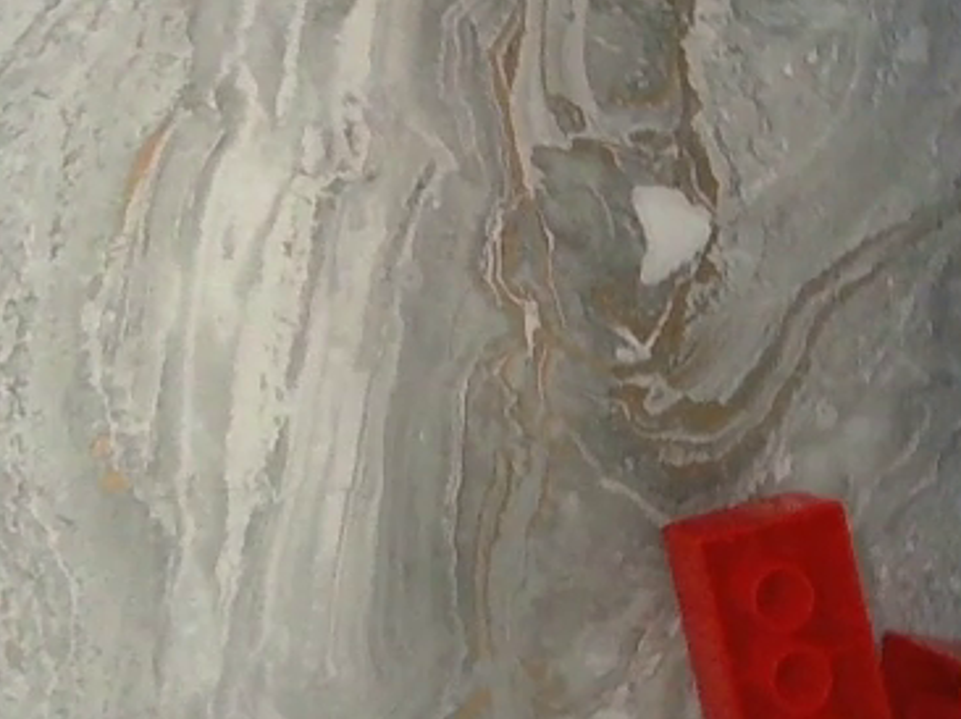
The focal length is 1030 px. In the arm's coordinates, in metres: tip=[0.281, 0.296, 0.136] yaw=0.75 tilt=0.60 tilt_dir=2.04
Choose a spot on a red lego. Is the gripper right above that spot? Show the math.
Red lego: pixel (778, 631)
Going straight down, the gripper lands at: (355, 513)
Gap right in the picture ≈ 0.081 m
Gap up in the picture ≈ -0.023 m
Picture right, in the arm's axes = (cos(yaw), sin(yaw)) = (cos(0.75), sin(0.75)) = (0.732, 0.682)
Picture up, in the arm's axes = (-sin(yaw), cos(yaw)) = (-0.682, 0.732)
Move = gap right × picture right + gap up × picture up = 0.081 × (0.732, 0.682) + (-0.023) × (-0.682, 0.732) = (0.075, 0.038) m
New position = tip + move = (0.281, 0.296) + (0.075, 0.038) = (0.356, 0.334) m
Distance to move = √(0.075² + 0.038²) = 0.084 m
Lined up (within 0.02 m)? 0.084 ≥ 0.02, so no
